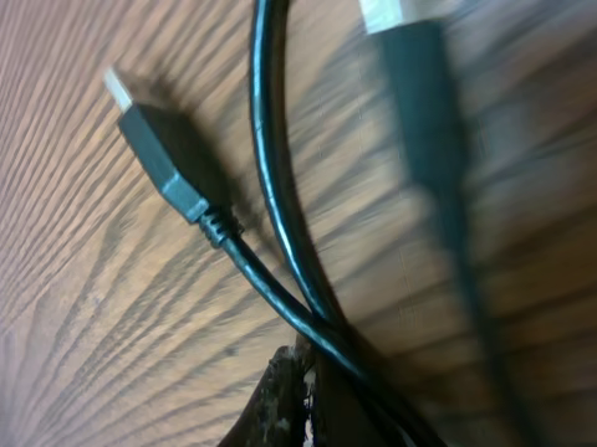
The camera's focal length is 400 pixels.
the point at (x=11, y=263) camera distance: 20 cm.
proximity winner the point at (x=455, y=221) vs the point at (x=56, y=225): The point at (x=455, y=221).
depth at the point at (x=465, y=364): 7 cm.
camera-nearest of the point at (x=127, y=180) and the point at (x=413, y=75): The point at (x=413, y=75).
line length the point at (x=465, y=364) to the point at (x=118, y=134): 10 cm.
